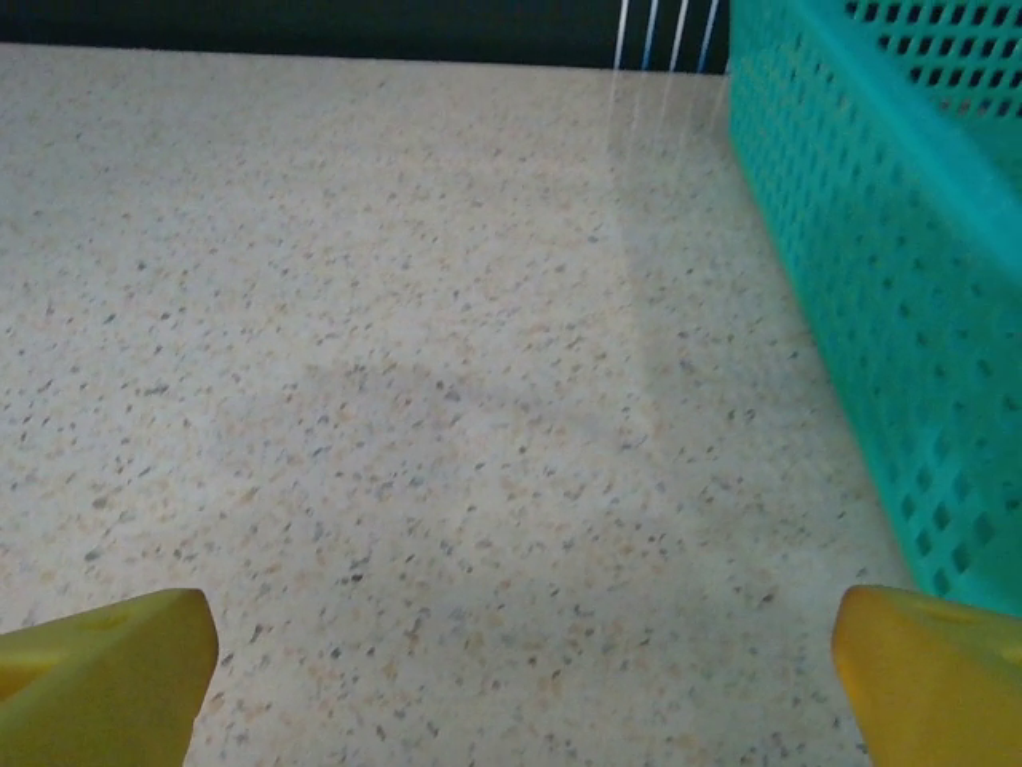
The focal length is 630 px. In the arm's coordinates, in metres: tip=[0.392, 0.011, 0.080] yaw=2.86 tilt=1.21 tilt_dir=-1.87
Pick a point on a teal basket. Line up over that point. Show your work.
Teal basket: at (879, 111)
Going straight down, the gripper lands at: (510, 745)
Gap right in the picture ≈ 0.083 m
Gap up in the picture ≈ 0.108 m
Picture right, in the arm's axes = (cos(yaw), sin(yaw)) = (cos(2.86), sin(2.86)) = (-0.961, 0.278)
Picture up, in the arm's axes = (-sin(yaw), cos(yaw)) = (-0.278, -0.961)
Move = gap right × picture right + gap up × picture up = 0.083 × (-0.961, 0.278) + 0.108 × (-0.278, -0.961) = (-0.110, -0.081) m
New position = tip + move = (0.392, 0.011) + (-0.110, -0.081) = (0.282, -0.070) m
Length of the move = √((-0.110)² + (-0.081)²) = 0.137 m
Lined up before the move (within 0.02 m)? 0.137 ≥ 0.02, so no
